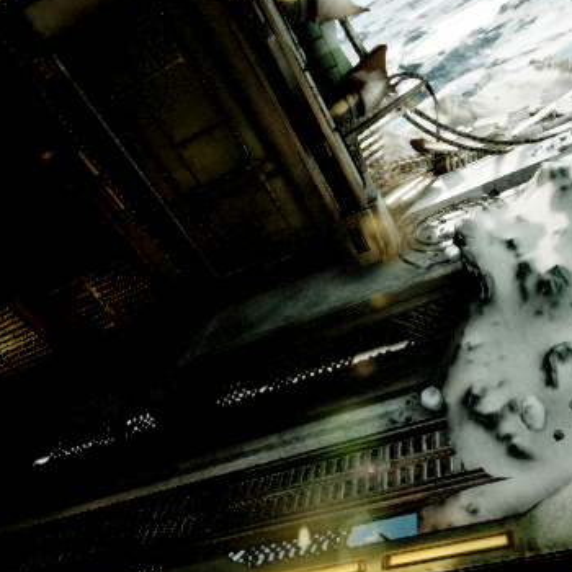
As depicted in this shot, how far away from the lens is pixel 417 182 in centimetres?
476

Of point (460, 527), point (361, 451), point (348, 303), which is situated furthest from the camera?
point (348, 303)

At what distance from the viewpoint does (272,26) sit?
3678 millimetres

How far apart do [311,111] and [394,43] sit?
69.6 ft

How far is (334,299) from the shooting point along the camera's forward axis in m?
4.08

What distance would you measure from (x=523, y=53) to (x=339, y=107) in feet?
30.2

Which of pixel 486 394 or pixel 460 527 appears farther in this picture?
pixel 486 394

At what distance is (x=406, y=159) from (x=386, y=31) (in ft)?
70.2

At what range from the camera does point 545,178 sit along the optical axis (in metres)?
3.40

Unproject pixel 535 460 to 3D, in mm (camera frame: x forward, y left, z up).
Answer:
(2405, -1257, -879)

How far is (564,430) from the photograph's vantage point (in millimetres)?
2431

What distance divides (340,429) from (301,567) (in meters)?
1.00

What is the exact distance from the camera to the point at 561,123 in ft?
15.2

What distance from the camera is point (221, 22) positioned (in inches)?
154

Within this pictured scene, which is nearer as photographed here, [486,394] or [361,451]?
[486,394]

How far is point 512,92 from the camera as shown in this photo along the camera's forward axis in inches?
274

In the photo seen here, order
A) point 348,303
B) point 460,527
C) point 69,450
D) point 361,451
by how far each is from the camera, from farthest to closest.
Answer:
point 69,450, point 348,303, point 361,451, point 460,527

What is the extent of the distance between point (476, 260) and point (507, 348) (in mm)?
682

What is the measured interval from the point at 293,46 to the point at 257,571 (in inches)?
133

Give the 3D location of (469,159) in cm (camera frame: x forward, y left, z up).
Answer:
(490, -178, 120)

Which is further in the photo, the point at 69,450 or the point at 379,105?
the point at 69,450

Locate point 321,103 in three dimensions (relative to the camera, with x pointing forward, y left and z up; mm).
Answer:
(3960, -291, 1317)

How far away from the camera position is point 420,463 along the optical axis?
284 cm
